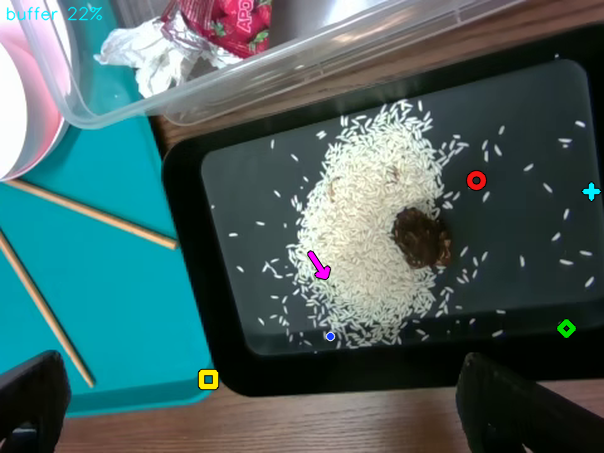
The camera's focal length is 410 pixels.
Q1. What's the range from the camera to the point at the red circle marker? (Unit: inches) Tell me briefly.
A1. 10.5 in.

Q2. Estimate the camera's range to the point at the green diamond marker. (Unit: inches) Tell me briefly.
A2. Depth: 10.9 in.

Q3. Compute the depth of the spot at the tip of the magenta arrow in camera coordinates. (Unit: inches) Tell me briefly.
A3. Roughly 11.8 in from the viewpoint.

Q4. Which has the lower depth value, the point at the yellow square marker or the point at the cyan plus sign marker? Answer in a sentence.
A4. The point at the cyan plus sign marker is closest.

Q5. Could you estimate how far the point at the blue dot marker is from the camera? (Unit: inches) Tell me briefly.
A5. Roughly 12.2 in from the viewpoint.

